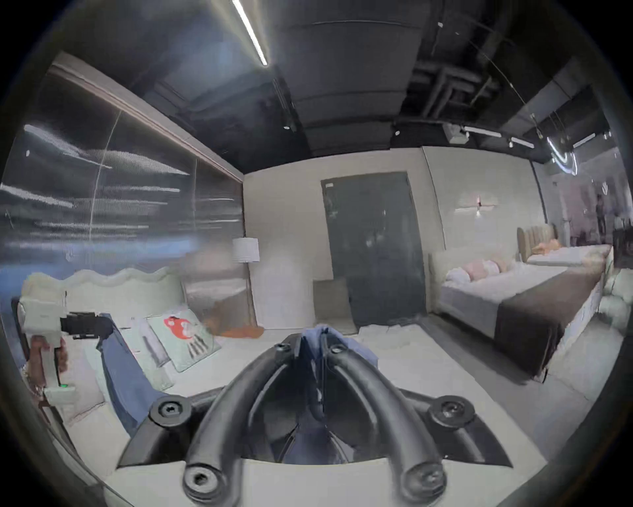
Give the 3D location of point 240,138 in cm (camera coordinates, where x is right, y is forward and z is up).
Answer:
(-153.3, 314.0, 234.4)

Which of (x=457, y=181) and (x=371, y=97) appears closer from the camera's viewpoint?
(x=371, y=97)

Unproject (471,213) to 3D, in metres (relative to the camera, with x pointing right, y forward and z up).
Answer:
(2.707, 2.491, 0.724)

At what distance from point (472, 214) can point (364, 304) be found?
2503 millimetres

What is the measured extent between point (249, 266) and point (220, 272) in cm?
80.0

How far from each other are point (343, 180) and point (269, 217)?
134.6 cm

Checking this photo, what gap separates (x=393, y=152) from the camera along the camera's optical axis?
2716 mm

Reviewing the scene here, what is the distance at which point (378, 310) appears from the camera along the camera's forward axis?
2.74m

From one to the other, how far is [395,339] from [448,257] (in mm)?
2154

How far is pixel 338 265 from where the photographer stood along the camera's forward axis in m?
2.83

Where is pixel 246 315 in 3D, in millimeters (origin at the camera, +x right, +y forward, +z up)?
(-1071, 2649, -923)

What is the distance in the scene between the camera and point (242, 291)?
268.0 centimetres

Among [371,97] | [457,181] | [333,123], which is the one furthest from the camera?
[457,181]

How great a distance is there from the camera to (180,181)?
160.5 cm

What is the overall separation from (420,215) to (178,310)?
10.953 feet

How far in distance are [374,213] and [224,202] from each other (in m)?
2.27

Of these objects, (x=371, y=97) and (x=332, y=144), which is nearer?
(x=371, y=97)

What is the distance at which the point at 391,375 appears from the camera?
2.289 ft

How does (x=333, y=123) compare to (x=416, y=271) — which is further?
(x=416, y=271)

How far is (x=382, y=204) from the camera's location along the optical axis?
274.9cm

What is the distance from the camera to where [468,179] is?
2.49 meters

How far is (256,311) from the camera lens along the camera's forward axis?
2.93 meters

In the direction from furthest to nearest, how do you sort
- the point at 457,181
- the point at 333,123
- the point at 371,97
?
the point at 457,181, the point at 333,123, the point at 371,97
